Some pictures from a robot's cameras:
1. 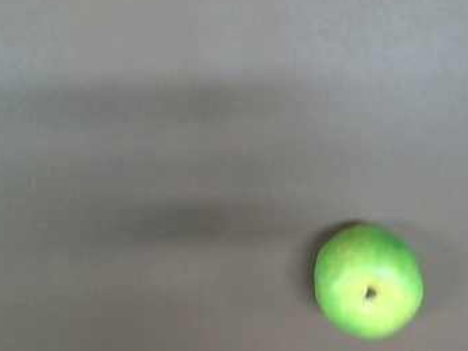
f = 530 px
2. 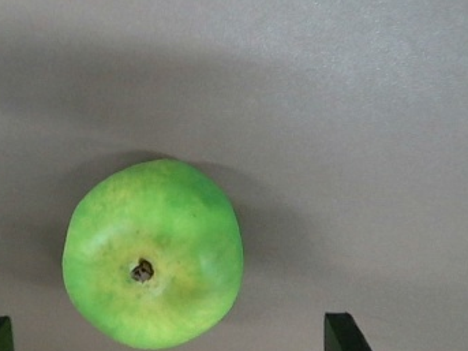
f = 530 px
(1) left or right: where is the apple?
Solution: left
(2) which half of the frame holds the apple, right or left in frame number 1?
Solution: right
